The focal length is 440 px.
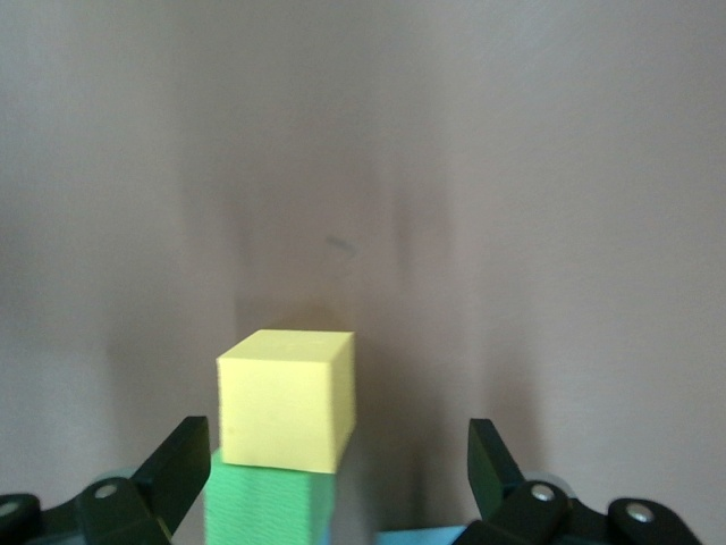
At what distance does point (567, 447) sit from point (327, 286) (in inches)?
6.97

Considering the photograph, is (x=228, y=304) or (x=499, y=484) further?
(x=228, y=304)

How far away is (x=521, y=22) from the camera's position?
0.24 meters

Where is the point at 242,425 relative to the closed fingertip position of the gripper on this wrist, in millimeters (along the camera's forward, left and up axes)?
(66, 55, -15)

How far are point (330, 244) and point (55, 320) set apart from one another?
211 mm

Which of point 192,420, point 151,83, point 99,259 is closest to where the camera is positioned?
point 192,420

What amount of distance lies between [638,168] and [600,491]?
0.19 meters

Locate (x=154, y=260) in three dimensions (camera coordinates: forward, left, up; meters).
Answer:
(0.294, 0.142, 0.011)

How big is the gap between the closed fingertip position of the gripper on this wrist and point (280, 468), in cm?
8.5

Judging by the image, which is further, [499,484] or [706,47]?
[706,47]

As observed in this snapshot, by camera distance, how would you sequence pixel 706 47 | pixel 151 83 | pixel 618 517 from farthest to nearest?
pixel 151 83
pixel 706 47
pixel 618 517

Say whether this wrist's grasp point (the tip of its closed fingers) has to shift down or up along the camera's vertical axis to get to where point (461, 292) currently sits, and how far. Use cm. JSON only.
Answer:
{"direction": "up", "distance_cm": 5.3}

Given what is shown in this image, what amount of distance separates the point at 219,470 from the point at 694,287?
27.9 centimetres

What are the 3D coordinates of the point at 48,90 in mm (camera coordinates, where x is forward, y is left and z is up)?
(290, 212, 125)

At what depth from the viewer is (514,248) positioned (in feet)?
0.84

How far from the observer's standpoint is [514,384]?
0.27m

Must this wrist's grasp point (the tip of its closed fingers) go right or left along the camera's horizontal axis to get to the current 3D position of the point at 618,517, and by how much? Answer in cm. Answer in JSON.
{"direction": "right", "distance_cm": 6.5}

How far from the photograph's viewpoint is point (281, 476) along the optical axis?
9.01 inches

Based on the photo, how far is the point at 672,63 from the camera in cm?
23.2

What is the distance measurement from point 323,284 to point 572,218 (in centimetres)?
15.2

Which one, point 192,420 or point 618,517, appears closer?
point 618,517

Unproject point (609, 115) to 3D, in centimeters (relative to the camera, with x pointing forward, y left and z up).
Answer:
(23.9, -13.3, 8.9)

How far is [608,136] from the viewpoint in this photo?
241 mm

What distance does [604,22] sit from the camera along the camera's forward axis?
0.768ft

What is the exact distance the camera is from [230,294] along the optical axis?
288 millimetres

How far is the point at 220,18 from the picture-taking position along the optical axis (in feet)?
0.87

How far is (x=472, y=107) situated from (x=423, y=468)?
223mm
